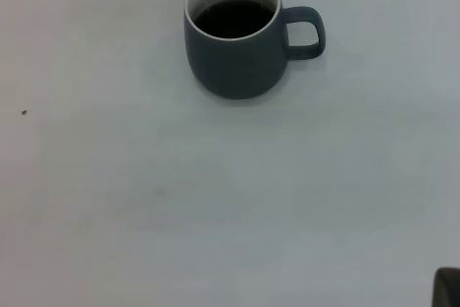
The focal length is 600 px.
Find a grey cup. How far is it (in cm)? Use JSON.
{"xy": [236, 40], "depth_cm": 49.4}
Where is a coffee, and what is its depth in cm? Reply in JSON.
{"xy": [232, 16], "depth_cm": 56.9}
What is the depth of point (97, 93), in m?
0.57
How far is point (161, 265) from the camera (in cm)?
48.6
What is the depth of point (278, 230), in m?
0.50
